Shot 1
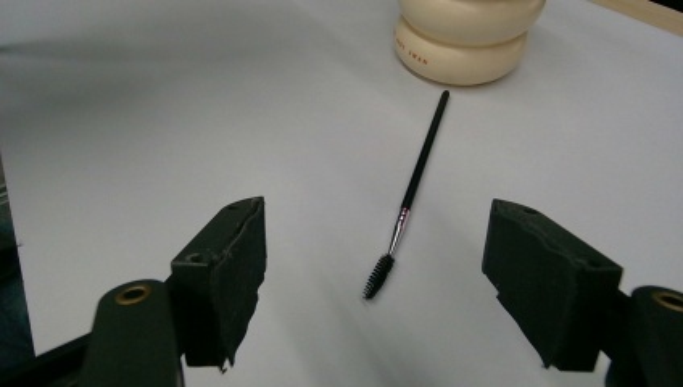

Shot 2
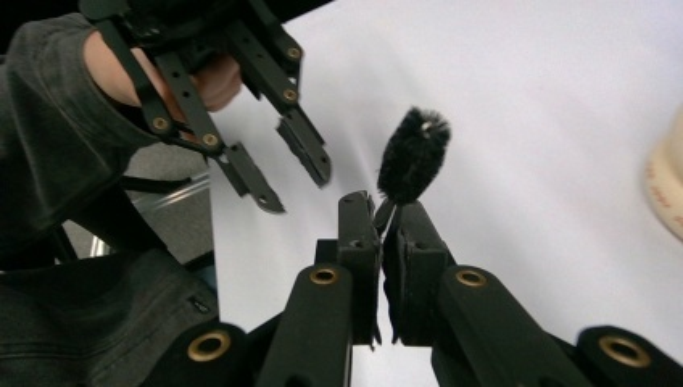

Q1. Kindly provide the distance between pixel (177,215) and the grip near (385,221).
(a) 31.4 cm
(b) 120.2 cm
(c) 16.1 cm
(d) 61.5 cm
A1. b

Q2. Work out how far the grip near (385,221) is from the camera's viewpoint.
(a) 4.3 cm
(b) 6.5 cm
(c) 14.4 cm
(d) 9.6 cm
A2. d

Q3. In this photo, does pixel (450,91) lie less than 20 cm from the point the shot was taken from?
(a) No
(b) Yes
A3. a

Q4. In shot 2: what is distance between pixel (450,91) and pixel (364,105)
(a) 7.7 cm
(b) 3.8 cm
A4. a

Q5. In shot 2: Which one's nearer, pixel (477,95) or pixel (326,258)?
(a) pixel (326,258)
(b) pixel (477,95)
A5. a

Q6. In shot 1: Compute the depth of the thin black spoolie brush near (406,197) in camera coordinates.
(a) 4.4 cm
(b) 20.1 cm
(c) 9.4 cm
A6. b

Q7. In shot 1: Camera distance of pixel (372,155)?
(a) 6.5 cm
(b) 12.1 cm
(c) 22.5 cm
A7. c

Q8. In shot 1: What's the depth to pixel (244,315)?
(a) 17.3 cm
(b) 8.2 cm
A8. b

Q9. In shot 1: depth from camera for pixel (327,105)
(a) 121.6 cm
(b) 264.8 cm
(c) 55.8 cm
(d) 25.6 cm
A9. d

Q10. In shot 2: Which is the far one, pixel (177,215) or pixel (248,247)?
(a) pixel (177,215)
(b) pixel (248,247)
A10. a

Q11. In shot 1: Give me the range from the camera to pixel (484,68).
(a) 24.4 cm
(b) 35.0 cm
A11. a

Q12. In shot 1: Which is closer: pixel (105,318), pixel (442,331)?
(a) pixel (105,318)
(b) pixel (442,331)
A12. a

